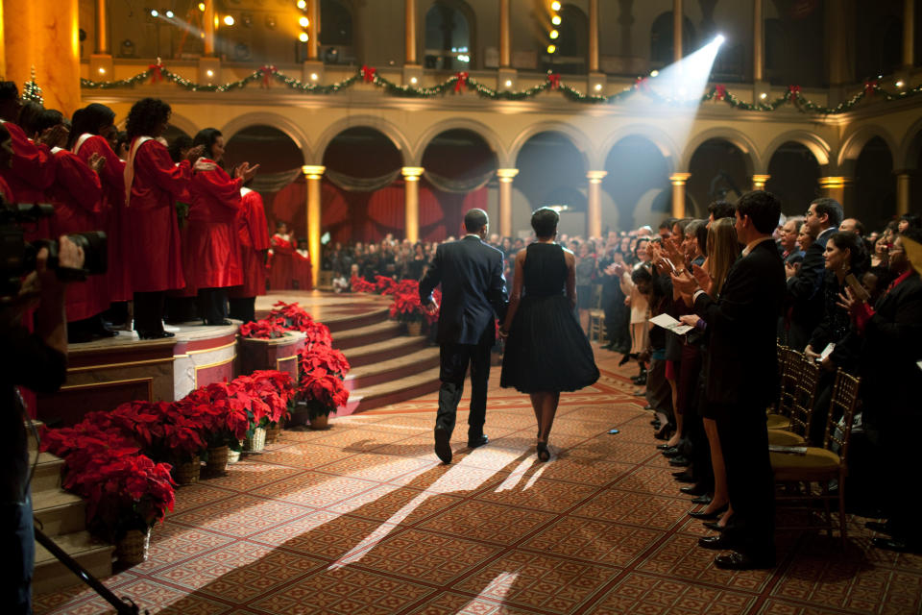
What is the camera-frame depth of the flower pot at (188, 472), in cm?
497.7
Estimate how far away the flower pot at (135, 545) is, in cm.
369.9
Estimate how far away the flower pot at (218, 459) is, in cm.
517.6
